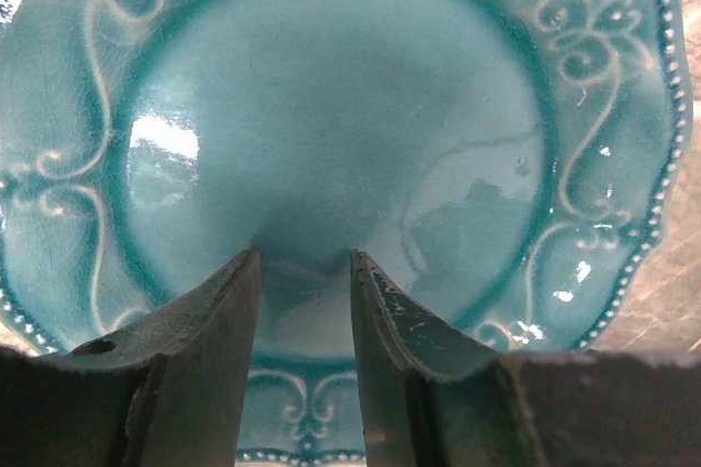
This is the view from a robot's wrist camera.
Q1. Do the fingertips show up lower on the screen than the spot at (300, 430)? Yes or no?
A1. No.

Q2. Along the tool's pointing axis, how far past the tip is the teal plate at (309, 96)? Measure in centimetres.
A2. About 3.1 centimetres.

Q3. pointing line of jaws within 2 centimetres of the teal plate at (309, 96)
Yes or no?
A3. No.

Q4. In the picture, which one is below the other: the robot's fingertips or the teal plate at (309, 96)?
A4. The robot's fingertips.

